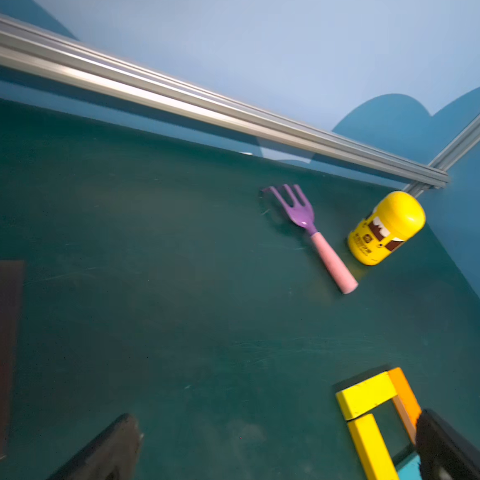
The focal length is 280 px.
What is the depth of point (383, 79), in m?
0.48
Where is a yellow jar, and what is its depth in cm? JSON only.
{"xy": [396, 220], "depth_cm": 41.4}
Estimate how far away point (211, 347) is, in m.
0.28
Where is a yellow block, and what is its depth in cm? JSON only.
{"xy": [363, 396], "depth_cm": 32.1}
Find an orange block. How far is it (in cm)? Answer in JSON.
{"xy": [407, 405], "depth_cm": 34.8}
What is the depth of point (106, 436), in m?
0.08
